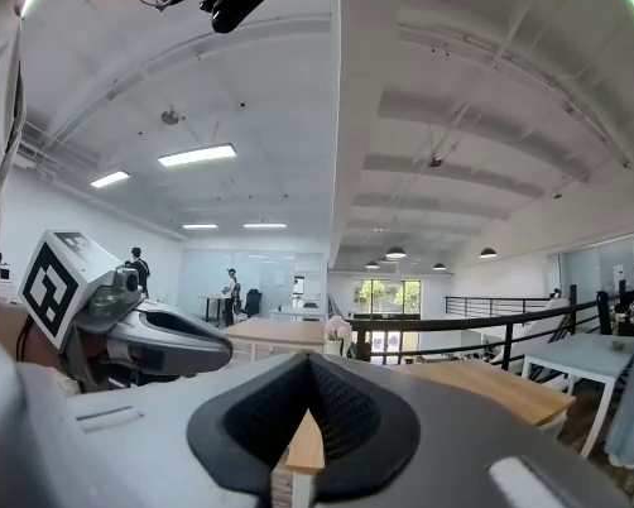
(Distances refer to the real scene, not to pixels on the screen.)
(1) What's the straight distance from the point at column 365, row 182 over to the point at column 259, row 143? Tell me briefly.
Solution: Around 2.48 m.
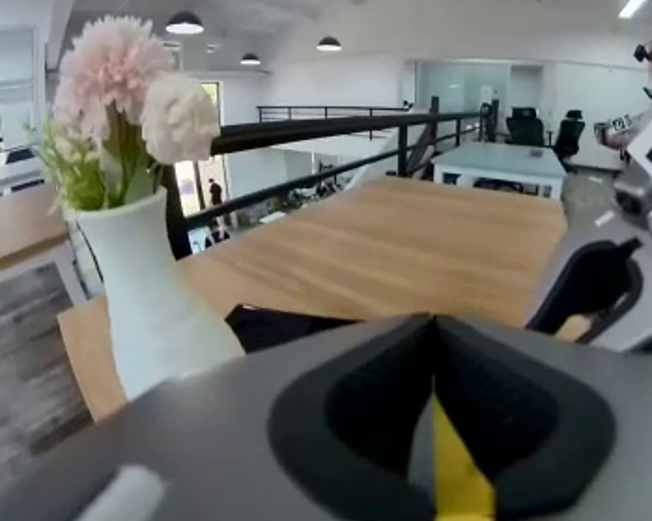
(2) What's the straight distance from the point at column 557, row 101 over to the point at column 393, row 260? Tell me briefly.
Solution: Around 5.69 m.
